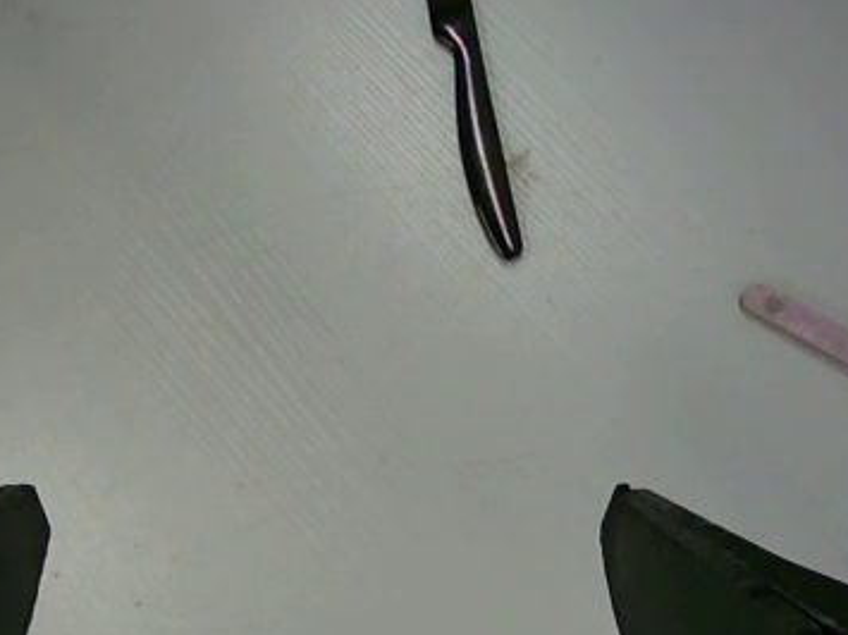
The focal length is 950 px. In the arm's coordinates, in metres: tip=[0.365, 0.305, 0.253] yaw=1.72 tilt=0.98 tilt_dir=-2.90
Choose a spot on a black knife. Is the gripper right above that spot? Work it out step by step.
Black knife: at (464, 46)
Going straight down, the gripper lands at: (409, 493)
Gap right in the image ≈ 0.027 m
Gap up in the image ≈ 0.188 m
Image right, in the arm's axes = (cos(yaw), sin(yaw)) = (cos(1.72), sin(1.72)) = (-0.149, 0.989)
Image up, in the arm's axes = (-sin(yaw), cos(yaw)) = (-0.989, -0.149)
Move = gap right · image right + gap up · image up = 0.027 · (-0.149, 0.989) + 0.188 · (-0.989, -0.149) = (-0.190, -0.001) m
New position = tip + move = (0.365, 0.305) + (-0.190, -0.001) = (0.175, 0.304) m
Distance to move = √((-0.190)² + (-0.001)²) = 0.190 m
Lined up (within 0.02 m)? 0.190 ≥ 0.02, so no
